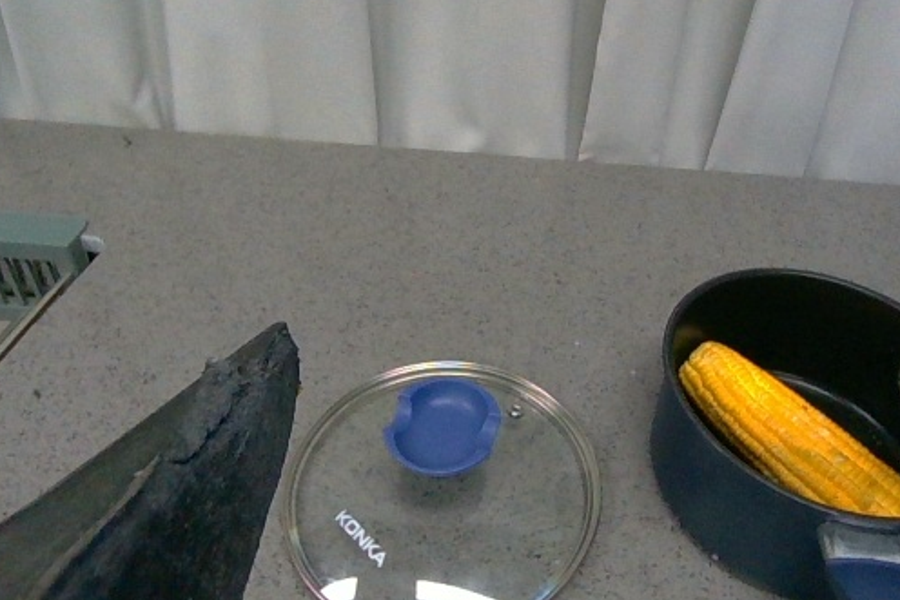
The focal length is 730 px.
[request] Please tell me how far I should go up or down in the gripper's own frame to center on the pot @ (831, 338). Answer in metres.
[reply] 0.220 down
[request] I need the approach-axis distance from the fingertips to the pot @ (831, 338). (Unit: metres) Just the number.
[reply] 0.270
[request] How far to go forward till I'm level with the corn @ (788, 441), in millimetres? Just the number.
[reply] 184
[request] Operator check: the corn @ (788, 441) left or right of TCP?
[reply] right
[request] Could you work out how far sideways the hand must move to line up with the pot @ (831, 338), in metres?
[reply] 0.179 to the right
